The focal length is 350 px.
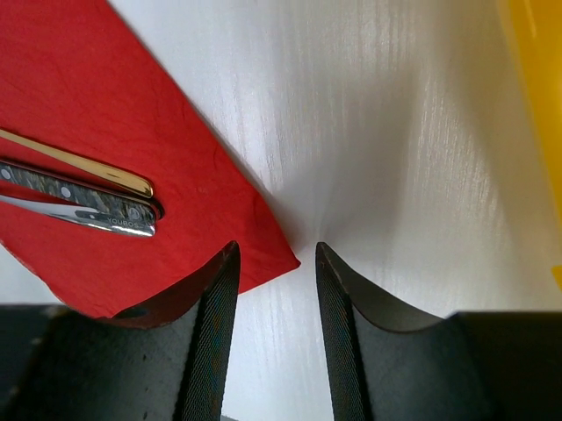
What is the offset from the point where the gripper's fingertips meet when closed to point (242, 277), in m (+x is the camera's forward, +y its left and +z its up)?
(0.028, 0.018, -0.017)

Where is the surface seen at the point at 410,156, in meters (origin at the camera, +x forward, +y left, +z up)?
(0.122, -0.046, 0.019)

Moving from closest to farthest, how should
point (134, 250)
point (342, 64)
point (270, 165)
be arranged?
point (342, 64) < point (270, 165) < point (134, 250)

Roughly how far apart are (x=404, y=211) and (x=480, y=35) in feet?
0.204

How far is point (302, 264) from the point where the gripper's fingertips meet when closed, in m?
0.019

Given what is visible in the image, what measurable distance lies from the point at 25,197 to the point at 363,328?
22.3 centimetres

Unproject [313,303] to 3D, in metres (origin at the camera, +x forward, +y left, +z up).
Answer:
(0.171, -0.016, -0.046)

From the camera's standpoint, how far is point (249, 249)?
16.6 centimetres

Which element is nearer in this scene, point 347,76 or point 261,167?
point 347,76

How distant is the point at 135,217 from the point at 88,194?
30 millimetres

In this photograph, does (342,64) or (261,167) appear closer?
(342,64)

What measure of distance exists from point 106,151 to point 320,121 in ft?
0.359

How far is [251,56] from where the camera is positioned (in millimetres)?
125

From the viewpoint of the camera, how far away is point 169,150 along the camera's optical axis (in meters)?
0.156

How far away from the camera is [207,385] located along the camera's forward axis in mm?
87

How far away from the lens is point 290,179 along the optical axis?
0.143m

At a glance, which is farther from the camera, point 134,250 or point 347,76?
point 134,250

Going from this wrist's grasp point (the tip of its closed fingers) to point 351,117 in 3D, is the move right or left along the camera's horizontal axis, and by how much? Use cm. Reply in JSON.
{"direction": "right", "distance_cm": 2.8}

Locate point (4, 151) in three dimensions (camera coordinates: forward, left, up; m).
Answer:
(0.197, 0.161, 0.034)

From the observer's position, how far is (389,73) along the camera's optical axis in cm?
11.2

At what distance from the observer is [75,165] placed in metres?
0.180

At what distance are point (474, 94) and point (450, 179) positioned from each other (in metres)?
0.029

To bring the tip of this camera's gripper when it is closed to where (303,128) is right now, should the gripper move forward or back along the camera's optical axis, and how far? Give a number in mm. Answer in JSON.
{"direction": "back", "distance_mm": 19}

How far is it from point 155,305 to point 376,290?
58 millimetres

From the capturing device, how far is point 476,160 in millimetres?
115

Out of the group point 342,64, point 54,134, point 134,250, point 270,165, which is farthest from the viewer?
point 134,250

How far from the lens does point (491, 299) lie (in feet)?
0.448
